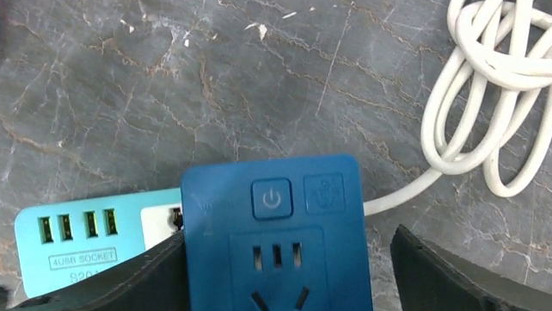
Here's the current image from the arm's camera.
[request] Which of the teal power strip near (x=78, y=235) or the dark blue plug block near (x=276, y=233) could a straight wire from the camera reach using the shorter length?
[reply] The dark blue plug block.
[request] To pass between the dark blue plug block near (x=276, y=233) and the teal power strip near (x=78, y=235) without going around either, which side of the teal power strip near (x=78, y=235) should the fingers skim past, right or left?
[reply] Right.
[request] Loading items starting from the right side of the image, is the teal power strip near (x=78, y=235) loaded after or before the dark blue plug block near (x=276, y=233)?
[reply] After.
